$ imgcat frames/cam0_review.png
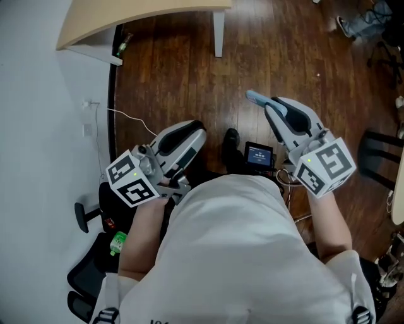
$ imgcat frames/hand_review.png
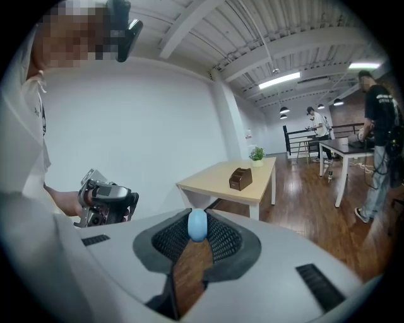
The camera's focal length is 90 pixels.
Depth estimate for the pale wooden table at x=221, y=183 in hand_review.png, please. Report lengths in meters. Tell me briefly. Somewhere near 0.82 m.
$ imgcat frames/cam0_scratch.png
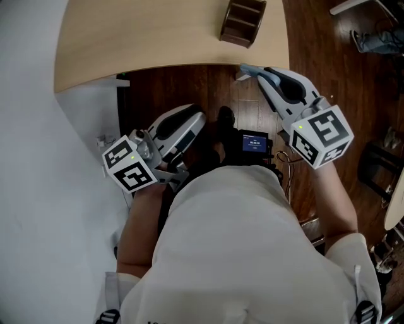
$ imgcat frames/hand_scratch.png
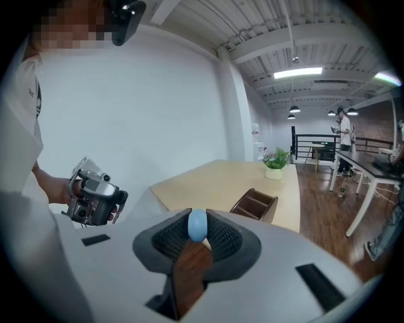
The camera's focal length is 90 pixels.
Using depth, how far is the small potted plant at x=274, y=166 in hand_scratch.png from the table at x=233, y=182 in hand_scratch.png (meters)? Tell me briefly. About 0.29 m, straight-line.
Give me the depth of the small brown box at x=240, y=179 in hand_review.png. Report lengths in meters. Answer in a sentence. Its depth is about 0.61 m.
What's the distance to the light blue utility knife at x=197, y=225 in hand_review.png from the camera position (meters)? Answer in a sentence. The light blue utility knife at x=197, y=225 in hand_review.png sits about 0.09 m away.
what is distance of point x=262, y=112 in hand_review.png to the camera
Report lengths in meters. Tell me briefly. Depth: 3.81 m.
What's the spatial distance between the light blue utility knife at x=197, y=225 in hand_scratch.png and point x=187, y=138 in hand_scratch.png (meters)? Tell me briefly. About 0.95 m.
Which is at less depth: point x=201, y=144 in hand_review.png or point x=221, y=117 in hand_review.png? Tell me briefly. Point x=201, y=144 in hand_review.png, by the look of it.
